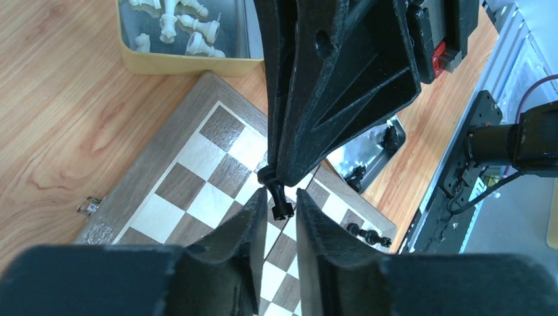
Find the depth of pixel (170, 177).
[a] 16.0 cm [b] 7.5 cm [c] 10.9 cm [d] 23.3 cm
[d] 23.3 cm
Tell me the depth offset from the black pawn at pixel (279, 197) to the yellow tin at pixel (191, 64).
[a] 8.3 cm [b] 0.9 cm [c] 1.9 cm [d] 4.0 cm
[a] 8.3 cm
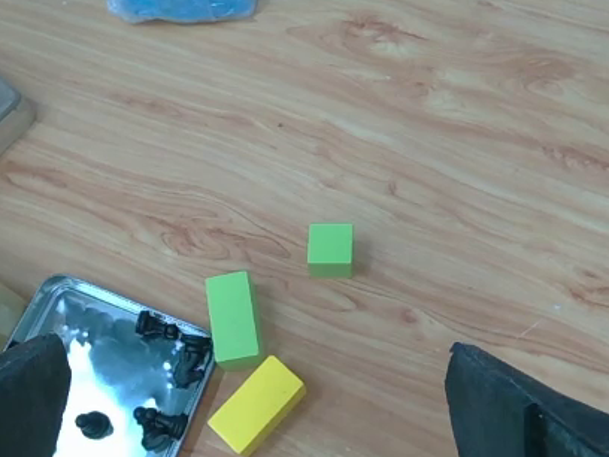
Find the depth of the green cube at pixel (329, 248).
[a] 20.7 cm [b] 11.7 cm [c] 36.5 cm
[c] 36.5 cm
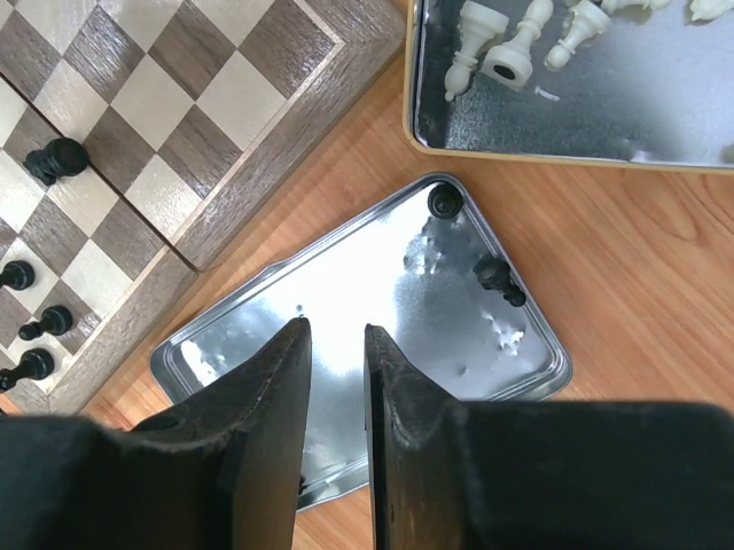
Find the depth of the silver tin at pixel (367, 275).
[a] 38.8 cm [b] 24.4 cm
[b] 24.4 cm
